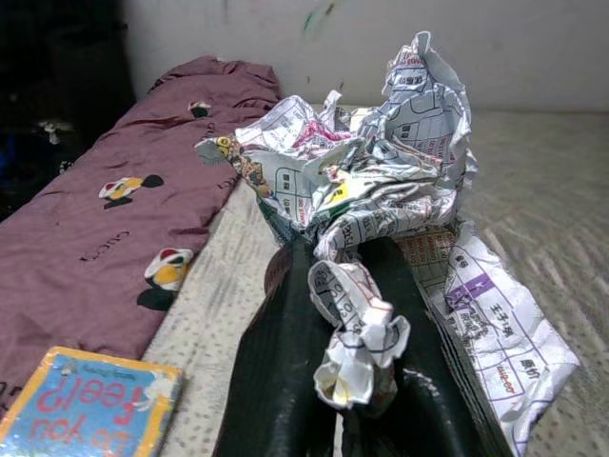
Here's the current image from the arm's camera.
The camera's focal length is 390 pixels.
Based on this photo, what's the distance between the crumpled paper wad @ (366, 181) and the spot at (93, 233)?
roughly 0.758 m

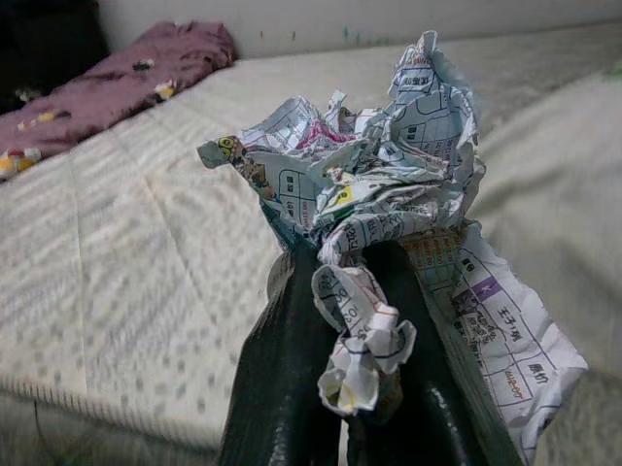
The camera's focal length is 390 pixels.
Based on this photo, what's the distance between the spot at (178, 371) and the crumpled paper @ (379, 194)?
roughly 0.256 m

